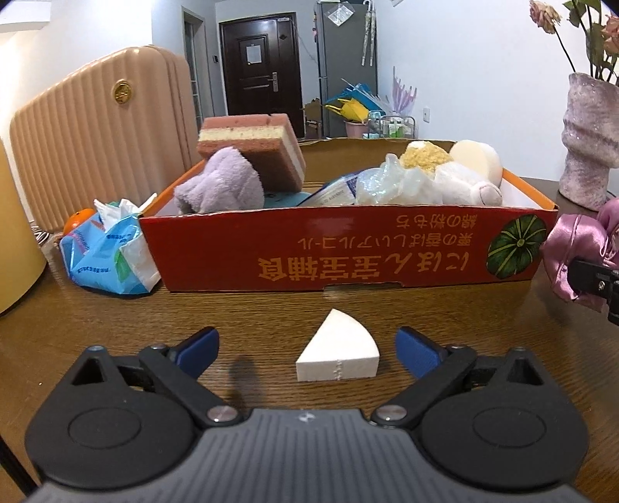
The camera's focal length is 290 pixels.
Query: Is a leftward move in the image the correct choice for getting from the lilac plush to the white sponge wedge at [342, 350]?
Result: no
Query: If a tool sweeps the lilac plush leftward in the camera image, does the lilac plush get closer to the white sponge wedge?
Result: no
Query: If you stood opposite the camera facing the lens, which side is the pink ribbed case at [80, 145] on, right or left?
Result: right
